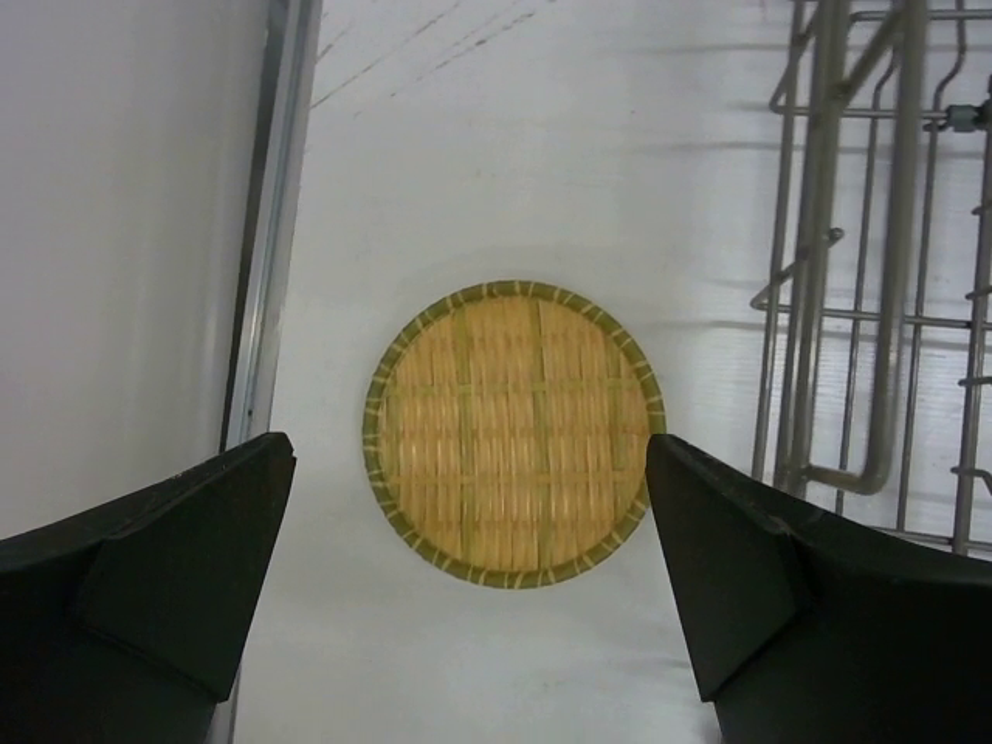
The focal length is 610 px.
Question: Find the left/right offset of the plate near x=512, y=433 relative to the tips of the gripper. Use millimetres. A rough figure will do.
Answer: right 14

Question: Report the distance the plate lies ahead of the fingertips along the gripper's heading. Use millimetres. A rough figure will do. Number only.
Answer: 122

